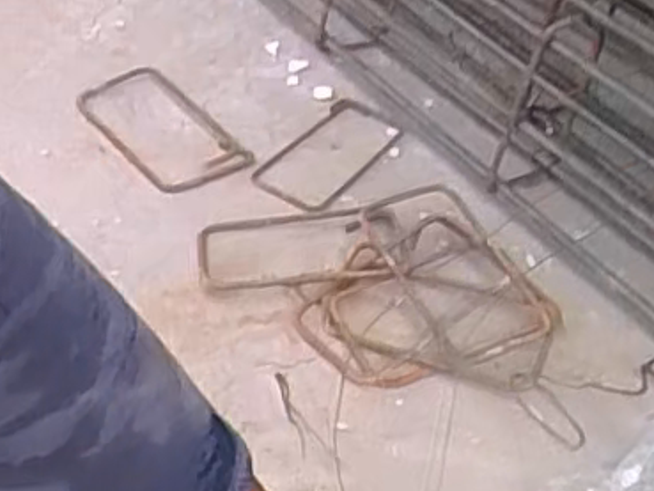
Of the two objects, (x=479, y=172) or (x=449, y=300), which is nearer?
(x=449, y=300)

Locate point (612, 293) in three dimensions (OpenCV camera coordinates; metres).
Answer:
(0.211, 0.036, 0.769)

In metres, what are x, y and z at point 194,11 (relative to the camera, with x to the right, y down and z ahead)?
(-0.133, -0.234, 1.026)

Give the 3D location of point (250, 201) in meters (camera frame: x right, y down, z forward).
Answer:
(-0.061, -0.035, 0.812)

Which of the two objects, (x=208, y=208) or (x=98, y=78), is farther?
(x=98, y=78)

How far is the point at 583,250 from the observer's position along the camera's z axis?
0.81 metres

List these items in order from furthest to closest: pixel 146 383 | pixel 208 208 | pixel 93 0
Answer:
1. pixel 93 0
2. pixel 208 208
3. pixel 146 383

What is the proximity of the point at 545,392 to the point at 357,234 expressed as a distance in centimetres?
18.9

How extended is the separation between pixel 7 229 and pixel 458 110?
678 millimetres

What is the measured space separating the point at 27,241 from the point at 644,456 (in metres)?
0.45

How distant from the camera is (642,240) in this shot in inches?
32.52

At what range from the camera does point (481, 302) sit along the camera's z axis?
0.74m

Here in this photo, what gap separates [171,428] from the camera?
0.32 meters

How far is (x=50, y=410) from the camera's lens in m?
0.29

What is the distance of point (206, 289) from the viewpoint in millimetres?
732

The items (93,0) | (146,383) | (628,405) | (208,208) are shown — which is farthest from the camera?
(93,0)

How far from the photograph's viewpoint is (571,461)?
0.65 metres

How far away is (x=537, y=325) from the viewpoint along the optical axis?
0.73m

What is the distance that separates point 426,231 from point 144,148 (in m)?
0.25

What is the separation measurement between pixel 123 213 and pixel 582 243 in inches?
14.42

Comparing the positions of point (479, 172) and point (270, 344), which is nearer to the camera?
point (270, 344)

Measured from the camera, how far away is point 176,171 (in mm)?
827

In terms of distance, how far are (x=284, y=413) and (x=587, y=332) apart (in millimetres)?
230
